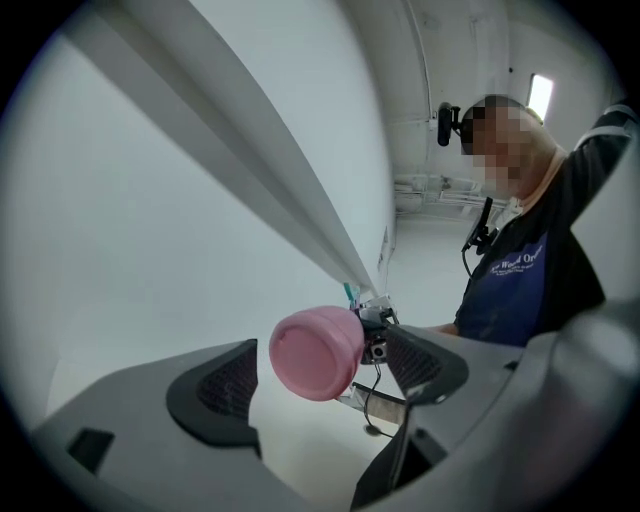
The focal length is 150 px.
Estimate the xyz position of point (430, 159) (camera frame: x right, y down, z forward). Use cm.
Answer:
(144.6, -128.8, 157.0)

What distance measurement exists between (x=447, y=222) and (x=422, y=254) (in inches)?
31.56

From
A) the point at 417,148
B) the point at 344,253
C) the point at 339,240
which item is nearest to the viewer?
the point at 339,240

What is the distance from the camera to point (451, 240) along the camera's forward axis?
2.04 metres

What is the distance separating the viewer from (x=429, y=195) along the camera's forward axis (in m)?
1.92

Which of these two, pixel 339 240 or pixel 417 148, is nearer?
pixel 339 240

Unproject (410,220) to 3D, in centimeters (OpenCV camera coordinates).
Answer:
(158.7, -63.0, 247.5)

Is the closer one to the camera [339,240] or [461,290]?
[339,240]

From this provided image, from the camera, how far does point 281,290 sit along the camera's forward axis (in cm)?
58.7

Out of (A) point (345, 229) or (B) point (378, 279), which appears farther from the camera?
(B) point (378, 279)

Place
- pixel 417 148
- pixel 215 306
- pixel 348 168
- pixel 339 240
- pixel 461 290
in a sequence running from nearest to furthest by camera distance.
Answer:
pixel 215 306, pixel 348 168, pixel 339 240, pixel 417 148, pixel 461 290

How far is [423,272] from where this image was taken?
205.8 cm

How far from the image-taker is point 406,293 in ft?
6.71

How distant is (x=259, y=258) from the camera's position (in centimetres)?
47.8

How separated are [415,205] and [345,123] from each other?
2.27m

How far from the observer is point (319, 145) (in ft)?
1.29

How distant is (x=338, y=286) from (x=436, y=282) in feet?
5.82

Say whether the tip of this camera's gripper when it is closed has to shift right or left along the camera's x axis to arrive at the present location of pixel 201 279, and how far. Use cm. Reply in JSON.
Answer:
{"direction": "left", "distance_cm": 31.7}

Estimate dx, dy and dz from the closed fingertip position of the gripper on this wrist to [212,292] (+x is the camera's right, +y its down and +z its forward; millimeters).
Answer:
(-307, 48, 241)

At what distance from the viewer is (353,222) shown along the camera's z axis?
2.368 feet

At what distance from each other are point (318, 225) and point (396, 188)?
1952mm

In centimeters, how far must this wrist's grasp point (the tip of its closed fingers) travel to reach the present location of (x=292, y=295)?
57.5

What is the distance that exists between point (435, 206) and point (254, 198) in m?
2.74

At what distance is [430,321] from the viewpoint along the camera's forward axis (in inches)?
68.96

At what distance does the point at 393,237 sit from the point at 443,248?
85.3 centimetres

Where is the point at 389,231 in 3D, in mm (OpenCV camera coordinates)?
(896, -320, 1918)

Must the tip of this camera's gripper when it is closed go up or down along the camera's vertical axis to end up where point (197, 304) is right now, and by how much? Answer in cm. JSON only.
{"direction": "down", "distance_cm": 7.4}
